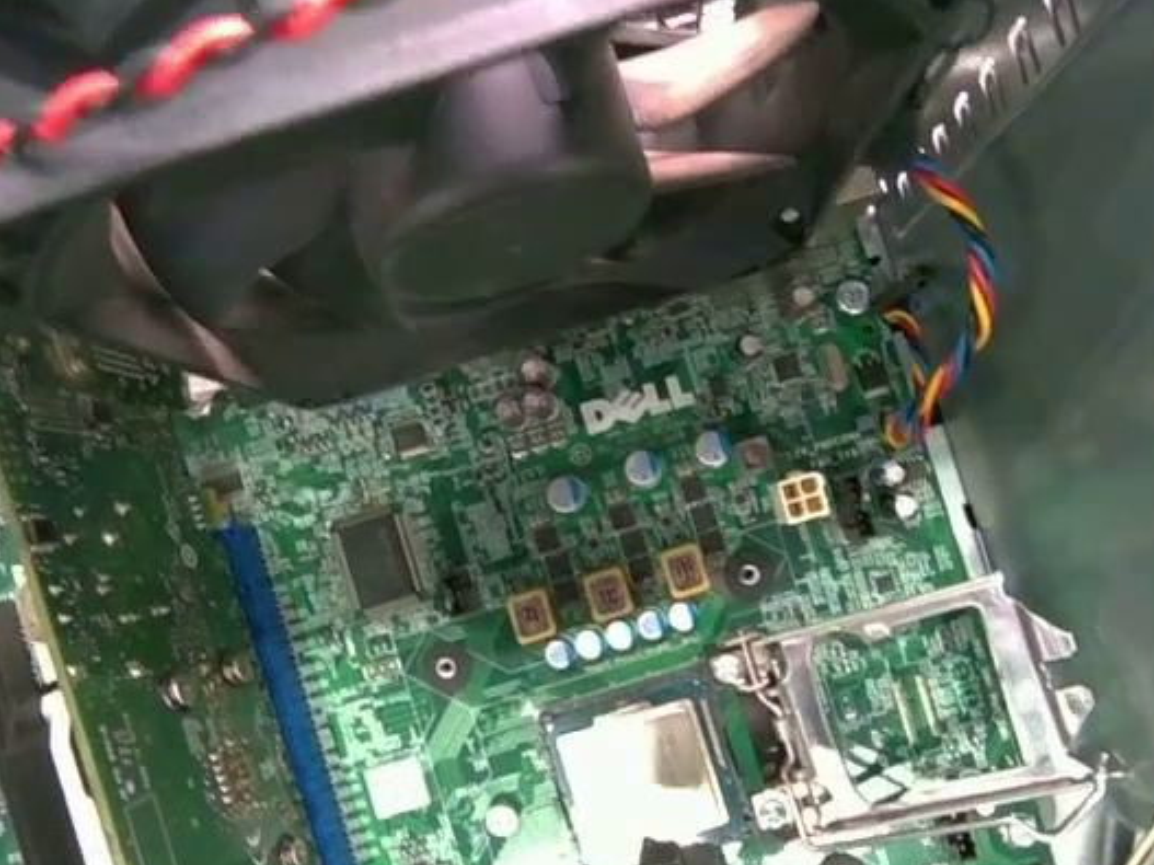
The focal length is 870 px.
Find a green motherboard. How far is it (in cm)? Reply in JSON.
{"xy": [511, 548], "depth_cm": 20.7}
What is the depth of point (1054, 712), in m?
0.179
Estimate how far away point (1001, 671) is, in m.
0.187
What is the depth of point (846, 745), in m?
0.206
